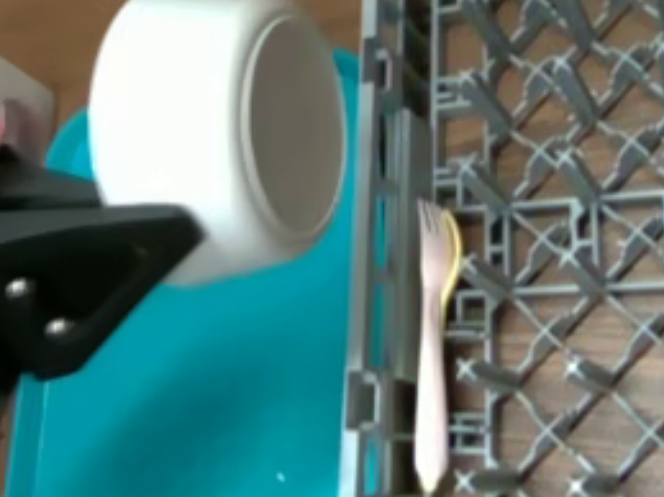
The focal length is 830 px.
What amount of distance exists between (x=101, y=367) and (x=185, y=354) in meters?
0.077

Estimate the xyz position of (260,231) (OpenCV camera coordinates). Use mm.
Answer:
(-24, -6, 286)

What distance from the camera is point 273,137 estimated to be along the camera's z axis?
0.286 m

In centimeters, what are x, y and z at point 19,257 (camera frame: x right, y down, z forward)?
(-10.2, 0.2, 27.8)

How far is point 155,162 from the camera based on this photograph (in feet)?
0.901

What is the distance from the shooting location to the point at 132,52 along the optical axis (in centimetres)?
27.6

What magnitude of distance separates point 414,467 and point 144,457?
0.215 m

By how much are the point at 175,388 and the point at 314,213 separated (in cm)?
33.0

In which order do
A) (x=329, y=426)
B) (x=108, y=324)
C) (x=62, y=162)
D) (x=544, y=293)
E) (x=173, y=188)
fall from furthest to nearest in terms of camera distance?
(x=62, y=162) > (x=329, y=426) > (x=544, y=293) > (x=108, y=324) > (x=173, y=188)

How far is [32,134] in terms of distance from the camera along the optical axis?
71.0 cm

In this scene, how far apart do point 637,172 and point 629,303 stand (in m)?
0.077

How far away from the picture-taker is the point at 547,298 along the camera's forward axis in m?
0.484

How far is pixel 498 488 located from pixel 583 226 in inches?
6.08

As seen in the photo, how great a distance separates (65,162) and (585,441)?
0.469 metres

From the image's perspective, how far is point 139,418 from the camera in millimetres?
608

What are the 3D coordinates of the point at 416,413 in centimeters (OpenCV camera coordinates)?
(4.8, 9.2, 47.9)

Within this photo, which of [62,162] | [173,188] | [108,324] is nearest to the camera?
[173,188]

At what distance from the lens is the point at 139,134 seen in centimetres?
27.4

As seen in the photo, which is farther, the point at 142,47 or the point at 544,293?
the point at 544,293

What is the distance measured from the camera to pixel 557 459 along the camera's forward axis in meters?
0.464

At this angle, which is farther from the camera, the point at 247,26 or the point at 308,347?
the point at 308,347

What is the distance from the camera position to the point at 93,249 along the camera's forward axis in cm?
28.4

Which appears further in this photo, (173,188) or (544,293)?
(544,293)
